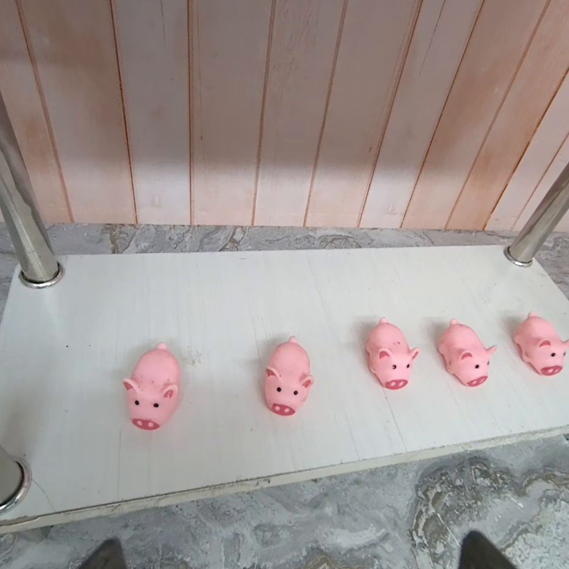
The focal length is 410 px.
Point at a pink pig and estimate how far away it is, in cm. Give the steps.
Location: (154, 383)
Edge pixels: (146, 352), (161, 424)
Span in the image = √((161 − 146)² + (424 − 352)²) = 74 px
Real span ≈ 4.3 cm
Distance from the camera = focal length × real span ÷ span in the image = 410 × 4.3 ÷ 74 = 23.8 cm
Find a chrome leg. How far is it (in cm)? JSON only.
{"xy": [31, 247], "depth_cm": 29.5}
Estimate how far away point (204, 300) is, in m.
0.331
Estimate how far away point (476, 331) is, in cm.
35.8
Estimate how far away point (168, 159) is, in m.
0.450
